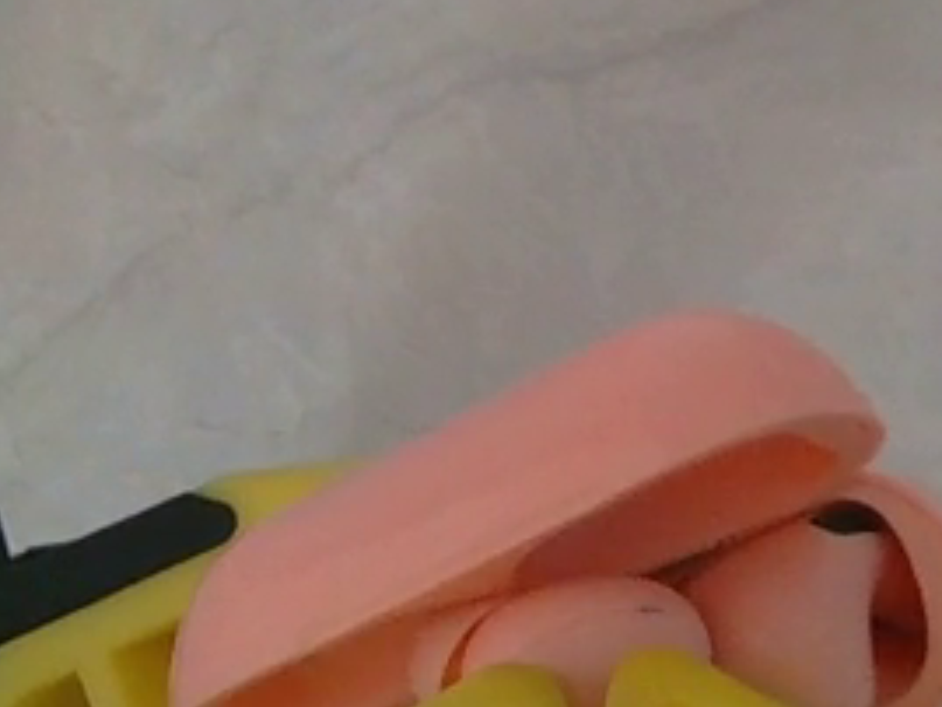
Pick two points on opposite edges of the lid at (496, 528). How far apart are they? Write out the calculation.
Physical size ≈ 5.5 cm
Edges: (173, 686), (834, 364)
Apparent size = √((834 - 173)² + (686 - 364)²) = 735 px
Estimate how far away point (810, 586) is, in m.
0.103
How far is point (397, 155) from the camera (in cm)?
49.0
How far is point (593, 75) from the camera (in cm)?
44.9
